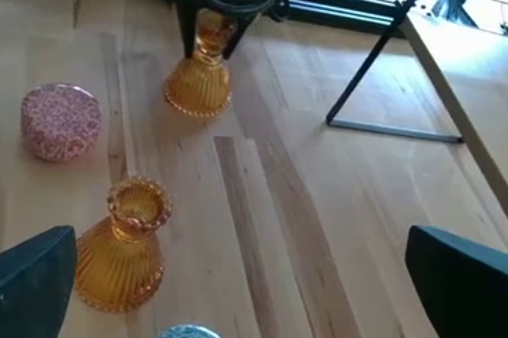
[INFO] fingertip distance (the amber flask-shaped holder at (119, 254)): 20 centimeters
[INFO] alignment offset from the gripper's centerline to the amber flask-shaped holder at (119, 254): left by 7 centimeters / down by 10 centimeters
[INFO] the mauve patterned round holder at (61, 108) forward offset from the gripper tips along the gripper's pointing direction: 26 centimeters
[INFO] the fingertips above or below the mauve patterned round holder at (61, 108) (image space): below
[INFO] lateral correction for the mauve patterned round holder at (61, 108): left
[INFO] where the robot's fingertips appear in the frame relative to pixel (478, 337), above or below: above
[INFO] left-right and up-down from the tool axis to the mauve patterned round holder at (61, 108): left by 13 centimeters / down by 3 centimeters
